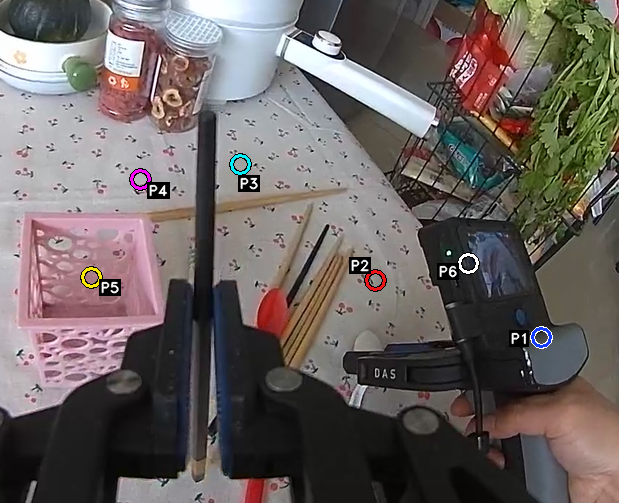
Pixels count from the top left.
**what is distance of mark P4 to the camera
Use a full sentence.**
Mark P4 sits 15.6 inches from the camera.

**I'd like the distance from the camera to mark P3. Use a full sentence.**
Mark P3 lies at roughly 18.4 inches from the camera.

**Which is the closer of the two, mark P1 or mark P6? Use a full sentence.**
Comparing how far mark P1 and mark P6 are from the camera, the nearer is mark P1.

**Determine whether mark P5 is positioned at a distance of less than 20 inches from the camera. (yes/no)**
yes

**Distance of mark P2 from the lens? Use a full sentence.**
Measured from the camera, mark P2 is 17.3 inches away.

